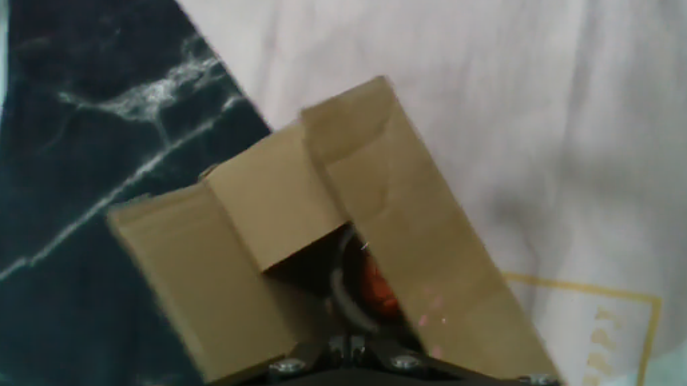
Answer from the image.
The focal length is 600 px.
Relative to the camera, point (584, 88) sits at a depth of 43.2cm.
Point (226, 0) sits 44.9cm from the camera.
Along the camera's viewing axis, point (592, 123) is 43.2cm out.
Point (646, 103) lies at roughly 43.0cm from the camera.
The distance from the camera to point (533, 135) is 43.5cm.
The distance from the camera to point (528, 253) is 43.7cm.
Along the camera's viewing axis, point (141, 19) is 45.3cm out.
